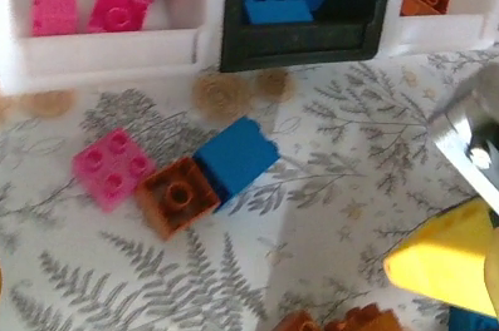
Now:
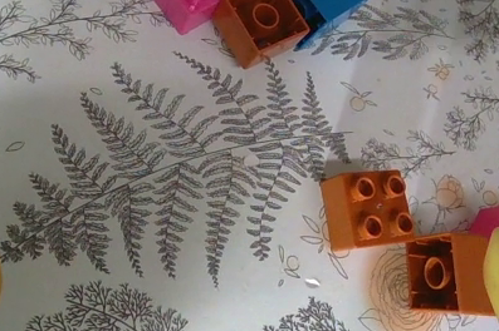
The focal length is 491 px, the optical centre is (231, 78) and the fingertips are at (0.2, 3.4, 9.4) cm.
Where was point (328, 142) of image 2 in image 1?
[246, 300]
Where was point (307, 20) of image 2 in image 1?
[217, 193]
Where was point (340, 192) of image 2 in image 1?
out of view
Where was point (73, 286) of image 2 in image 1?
out of view
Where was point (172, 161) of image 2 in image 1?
out of view
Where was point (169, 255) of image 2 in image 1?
out of view
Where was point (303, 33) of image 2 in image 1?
[214, 206]
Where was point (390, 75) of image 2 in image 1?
[304, 223]
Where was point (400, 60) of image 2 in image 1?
[314, 207]
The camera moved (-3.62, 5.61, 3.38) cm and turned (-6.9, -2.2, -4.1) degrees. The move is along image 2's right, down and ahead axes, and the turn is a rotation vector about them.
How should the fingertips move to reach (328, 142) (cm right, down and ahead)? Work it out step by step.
Same point in image 1: (246, 300)
Lens distortion: small
Without the rotation = (246, 300) rotated by (6.9, 2.2, 4.1) degrees = (251, 234)
Parallax in y = 234 - 142 = 92 px
Pixels from centre = 234 - 78 = 156 px
Depth = (focal length * move down - pixels from centre * move ahead) / parallax = (491 * 5.61 - 156 * 3.38) / 92 = (2754.51 - 527.28) / 92 = 2227.23 / 92 = 24.2 cm
Right of the camera = (x - centre x) * depth / focal length = (328 - 231) * 24.2 / 491 = 4.8 cm
Down from the camera = (y - centre y) * depth / focal length = (142 - 78) * 24.2 / 491 = 3.2 cm
From the fingertips = (right, down, depth) - fingertips = (4.8, 3.2, 24.2) - (0.2, 3.4, 9.4) = (4.6, -0.2, 14.8) cm
Between the fingers? no
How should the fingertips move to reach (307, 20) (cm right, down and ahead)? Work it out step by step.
Same point in image 1: (217, 193)
Lens distortion: small
Without the rotation = (217, 193) rotated by (6.9, 2.2, 4.1) degrees = (230, 131)
Parallax in y = 131 - 20 = 111 px
Pixels from centre = 131 - 78 = 53 px
Depth = (focal length * move down - pixels from centre * move ahead) / parallax = (491 * 5.61 - 53 * 3.38) / 111 = (2754.51 - 179.14) / 111 = 2575.37 / 111 = 23.2 cm
Right of the camera = (x - centre x) * depth / focal length = (307 - 231) * 23.2 / 491 = 3.6 cm
Down from the camera = (y - centre y) * depth / focal length = (20 - 78) * 23.2 / 491 = -2.7 cm
From the fingertips = (right, down, depth) - fingertips = (3.6, -2.7, 23.2) - (0.2, 3.4, 9.4) = (3.4, -6.1, 13.8) cm
Between the fingers? no
